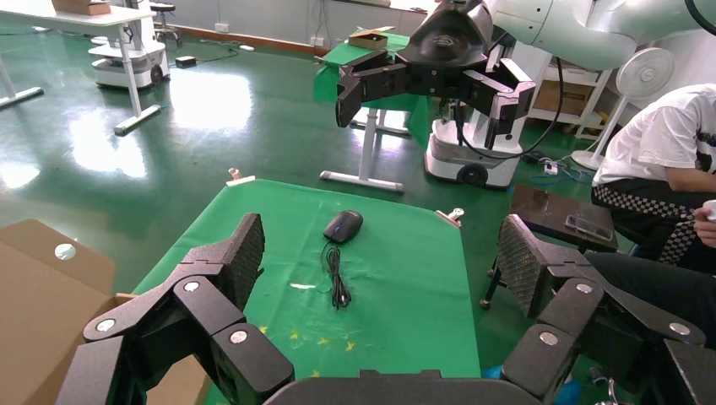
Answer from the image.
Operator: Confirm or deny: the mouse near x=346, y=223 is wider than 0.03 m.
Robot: Yes.
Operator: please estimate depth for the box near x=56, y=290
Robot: 0.470 m.
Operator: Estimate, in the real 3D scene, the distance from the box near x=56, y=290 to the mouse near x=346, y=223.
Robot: 0.477 m.
